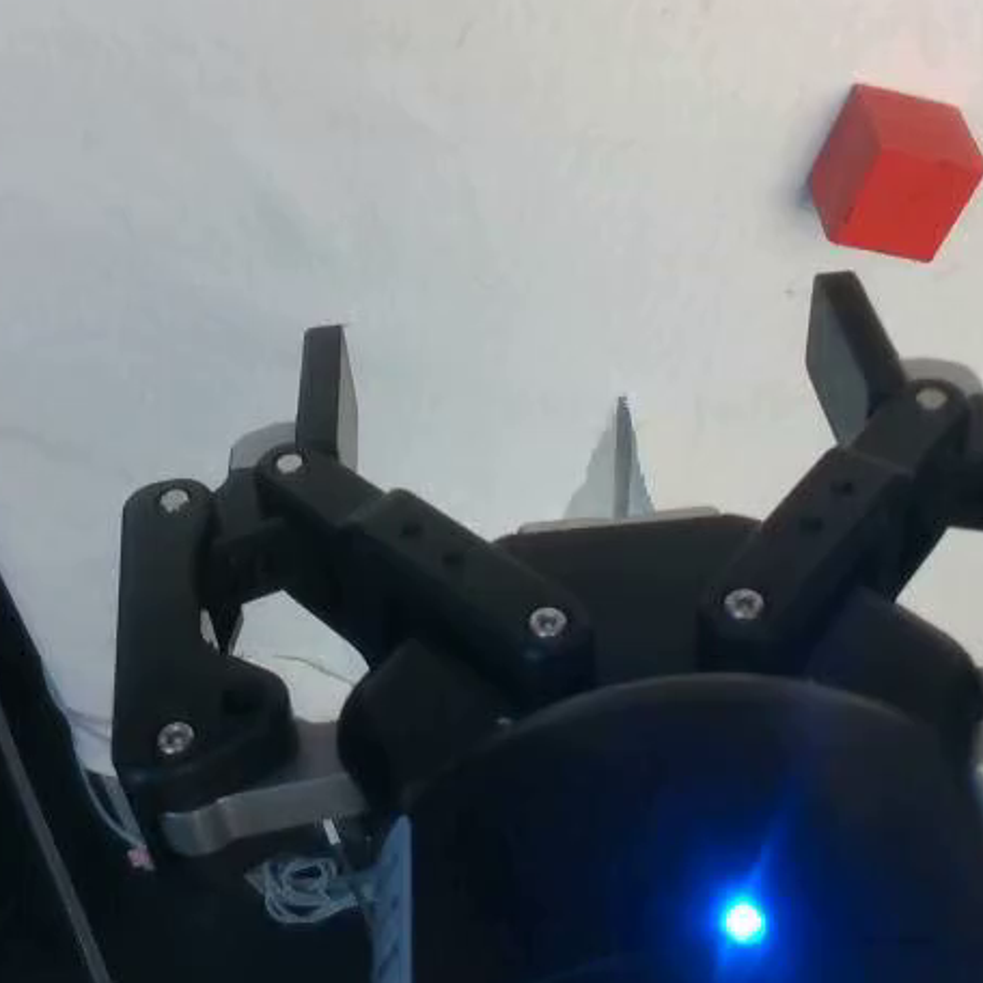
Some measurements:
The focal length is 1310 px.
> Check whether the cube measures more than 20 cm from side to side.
nope
